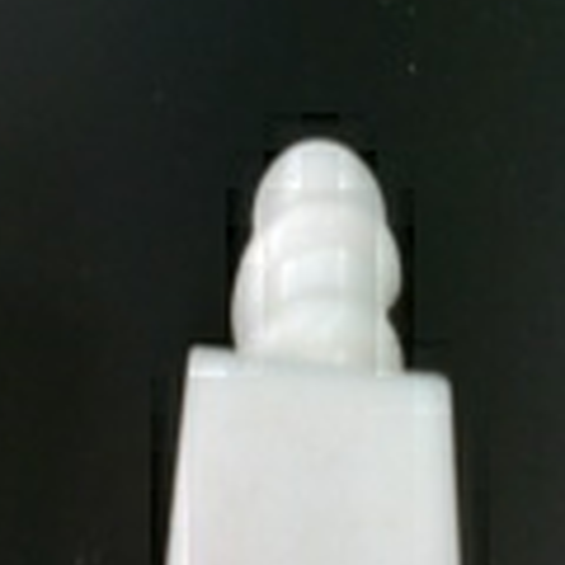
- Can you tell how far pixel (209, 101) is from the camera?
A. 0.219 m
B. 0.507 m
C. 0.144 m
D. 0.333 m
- C
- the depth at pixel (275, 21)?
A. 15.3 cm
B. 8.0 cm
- A
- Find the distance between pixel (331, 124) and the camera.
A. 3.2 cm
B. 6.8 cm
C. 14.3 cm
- C
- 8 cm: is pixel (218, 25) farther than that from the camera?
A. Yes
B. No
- A
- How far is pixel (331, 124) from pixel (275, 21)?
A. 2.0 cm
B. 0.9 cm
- A
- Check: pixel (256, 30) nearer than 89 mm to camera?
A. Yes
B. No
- B
